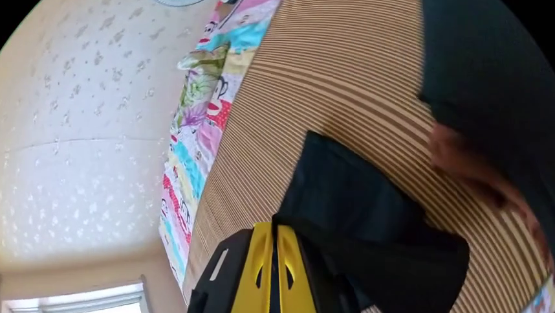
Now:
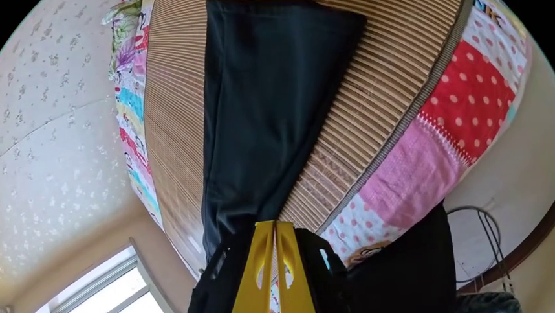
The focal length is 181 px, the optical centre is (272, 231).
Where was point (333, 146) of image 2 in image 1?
out of view
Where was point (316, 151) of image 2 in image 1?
out of view
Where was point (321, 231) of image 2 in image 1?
out of view
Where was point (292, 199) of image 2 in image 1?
out of view
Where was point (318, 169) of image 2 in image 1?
out of view
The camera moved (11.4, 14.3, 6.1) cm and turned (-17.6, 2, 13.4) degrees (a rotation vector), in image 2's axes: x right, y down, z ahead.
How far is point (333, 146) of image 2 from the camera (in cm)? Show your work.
In image 1: out of view, so can't triangulate
Depth ≈ 13.8 cm
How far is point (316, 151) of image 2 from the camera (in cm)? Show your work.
In image 1: out of view, so can't triangulate
Depth ≈ 15.2 cm
